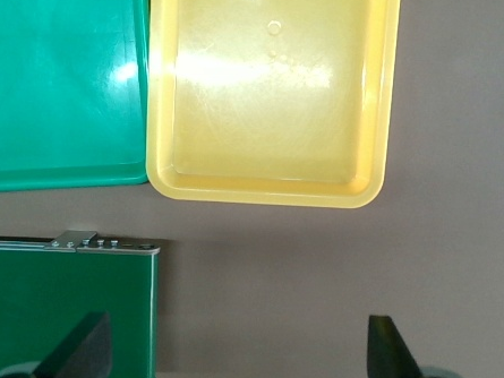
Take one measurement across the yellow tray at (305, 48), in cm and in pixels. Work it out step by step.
Physical size ≈ 26.5 cm
Endpoints: (150, 40), (394, 53)
Apparent size = √((394 - 150)² + (53 - 40)²) = 244 px
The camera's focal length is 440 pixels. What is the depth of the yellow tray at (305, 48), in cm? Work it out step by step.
Depth = focal length · physical size / apparent size = 440 · 26.5 / 244 = 47.8 cm
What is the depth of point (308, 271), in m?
0.533
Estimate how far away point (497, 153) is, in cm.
52.6
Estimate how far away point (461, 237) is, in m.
0.537
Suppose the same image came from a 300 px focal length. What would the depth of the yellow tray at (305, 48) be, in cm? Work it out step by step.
Depth = focal length · physical size / apparent size = 300 · 26.5 / 244 = 32.6 cm
